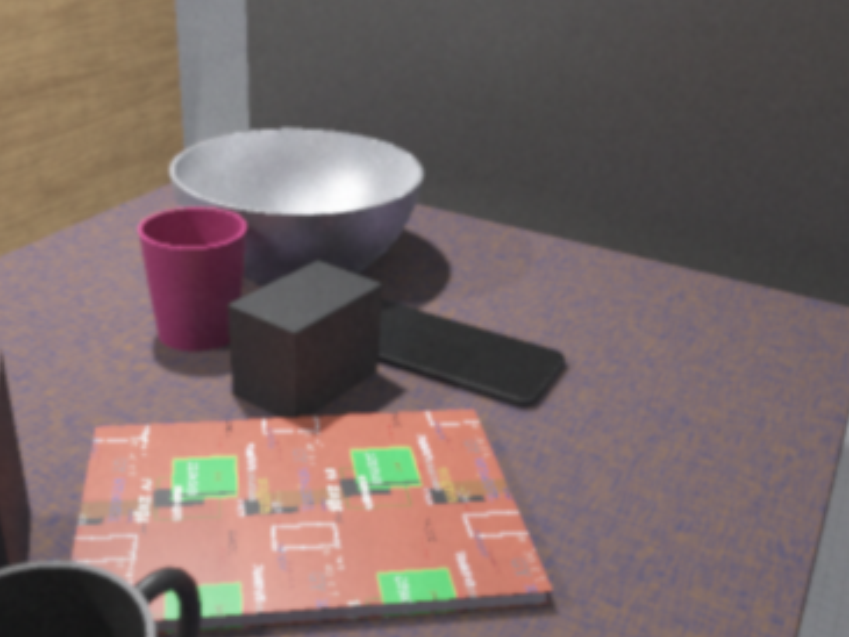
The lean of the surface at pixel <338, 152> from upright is 11 degrees.
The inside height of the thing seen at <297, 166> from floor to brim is 80 mm.
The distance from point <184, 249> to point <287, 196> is 259 mm.
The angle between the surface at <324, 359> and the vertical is 0 degrees.
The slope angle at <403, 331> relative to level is 0 degrees.
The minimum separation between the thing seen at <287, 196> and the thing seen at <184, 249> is 9 mm.
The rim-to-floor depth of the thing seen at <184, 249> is 78 mm.
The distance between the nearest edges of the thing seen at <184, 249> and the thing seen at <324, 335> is 43 mm.
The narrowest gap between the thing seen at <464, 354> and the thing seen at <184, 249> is 65 mm.
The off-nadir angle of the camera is 62 degrees.
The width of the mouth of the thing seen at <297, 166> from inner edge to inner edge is 198 mm.
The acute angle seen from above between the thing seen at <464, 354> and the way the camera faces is 65 degrees.
